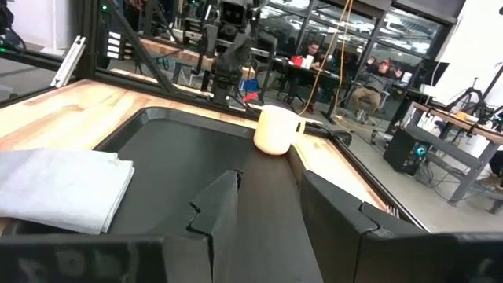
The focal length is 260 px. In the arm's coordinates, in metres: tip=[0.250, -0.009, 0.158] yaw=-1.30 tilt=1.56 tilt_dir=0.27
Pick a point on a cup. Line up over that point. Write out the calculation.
Cup: at (276, 130)
Where the gripper would land: below the image
Offset right in the image ≈ 0.072 m
Offset up in the image ≈ 0.429 m
Image right, in the arm's axes = (cos(yaw), sin(yaw)) = (cos(-1.30), sin(-1.30)) = (0.267, -0.964)
Image up, in the arm's axes = (-sin(yaw), cos(yaw)) = (0.964, 0.267)
Move = offset right * image right + offset up * image up = 0.072 * (0.267, -0.964) + 0.429 * (0.964, 0.267) = (0.433, 0.045) m
Goal = tip + move = (0.250, -0.009) + (0.433, 0.045) = (0.683, 0.036) m
Length of the move = sqrt(0.433^2 + 0.045^2) = 0.435 m
Lined up before moving (within 0.02 m)? 0.435 >= 0.02, so no
